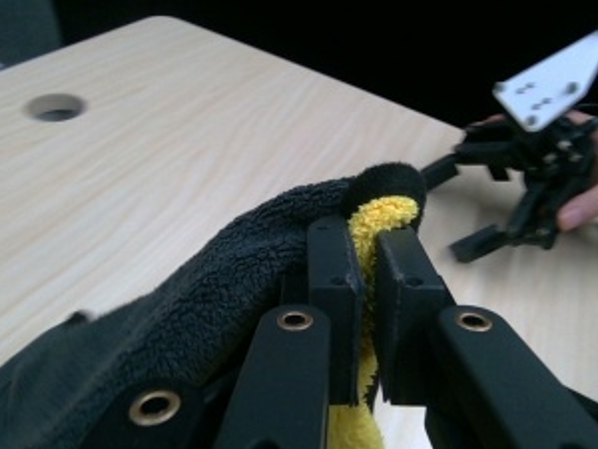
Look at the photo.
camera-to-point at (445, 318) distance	3 in
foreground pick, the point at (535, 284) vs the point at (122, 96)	The point at (535, 284)
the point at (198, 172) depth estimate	15 in
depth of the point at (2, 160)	14 in
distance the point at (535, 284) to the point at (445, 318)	13 in
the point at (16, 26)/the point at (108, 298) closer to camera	The point at (108, 298)
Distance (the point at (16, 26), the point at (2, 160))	80 in
